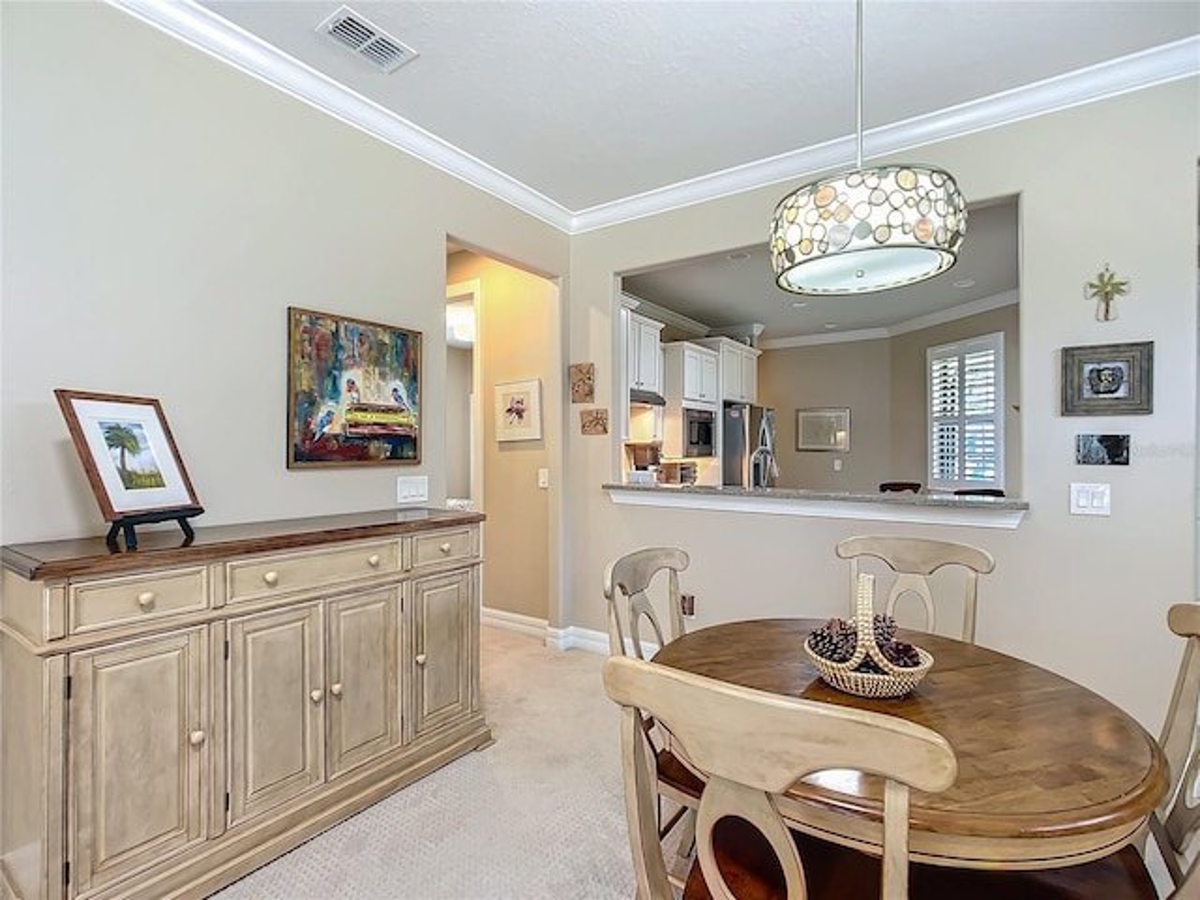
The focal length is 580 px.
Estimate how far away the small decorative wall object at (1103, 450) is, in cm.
238.5
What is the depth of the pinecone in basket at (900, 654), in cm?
141.7
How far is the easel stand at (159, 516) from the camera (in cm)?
170.0
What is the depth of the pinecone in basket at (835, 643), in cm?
146.6
